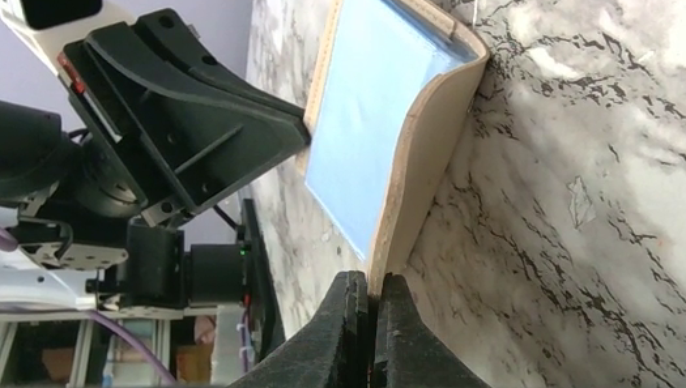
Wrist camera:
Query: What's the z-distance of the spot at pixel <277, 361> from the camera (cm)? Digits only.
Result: 8.8
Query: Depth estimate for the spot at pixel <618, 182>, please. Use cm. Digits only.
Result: 11.6
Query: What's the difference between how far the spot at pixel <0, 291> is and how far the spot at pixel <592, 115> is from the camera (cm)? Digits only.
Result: 36.7
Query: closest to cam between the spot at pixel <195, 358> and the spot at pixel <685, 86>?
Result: spot at pixel <685, 86>
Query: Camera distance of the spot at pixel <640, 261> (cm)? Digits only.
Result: 10.8
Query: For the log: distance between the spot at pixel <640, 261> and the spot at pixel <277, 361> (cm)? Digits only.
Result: 7.4
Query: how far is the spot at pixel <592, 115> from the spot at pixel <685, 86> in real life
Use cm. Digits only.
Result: 2.5
